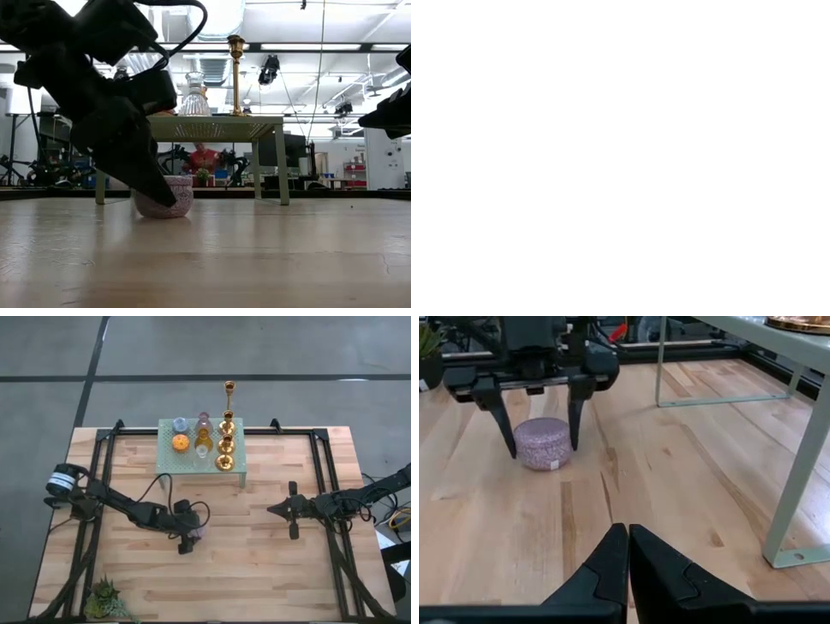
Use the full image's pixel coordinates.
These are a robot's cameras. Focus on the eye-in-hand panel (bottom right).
Would a 10 cm slot accommodate the pink holder located at [542, 443] widthwise? Answer yes or no.
Yes
Camera distance of the pink holder located at [542, 443], in centimeters?
32.5 cm
